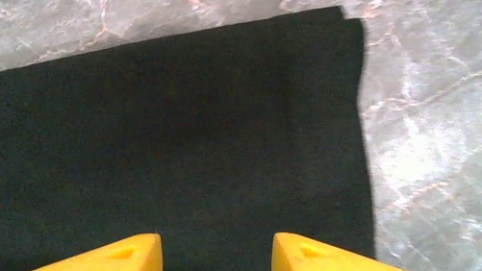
Prompt: Do I correct left or right to get aligned with the flat cloth at pixel (145, 141)?
(a) right
(b) left
Response: b

Prompt: Along the approach axis, how far is the flat cloth at pixel (145, 141) ahead of the jaws?
(a) 43 mm
(b) 93 mm
(c) 201 mm
(d) 20 mm
Response: a

Prompt: Tell me whether the flat cloth at pixel (145, 141) is above or below the gripper axis in the wrist view, and how far. In mm, please. No need to be exact.
Response: 6 mm up.

